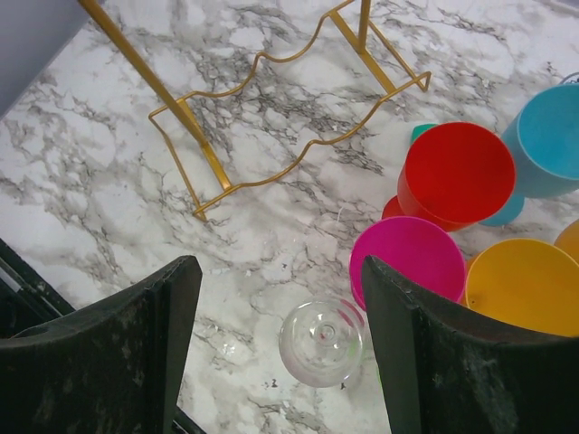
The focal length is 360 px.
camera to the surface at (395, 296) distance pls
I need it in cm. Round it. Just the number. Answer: 10
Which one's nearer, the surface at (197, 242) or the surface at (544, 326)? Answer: surface at (544, 326)
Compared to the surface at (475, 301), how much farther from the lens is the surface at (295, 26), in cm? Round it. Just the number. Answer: 17
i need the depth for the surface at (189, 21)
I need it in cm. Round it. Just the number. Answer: 56
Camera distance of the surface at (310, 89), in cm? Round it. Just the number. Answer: 50
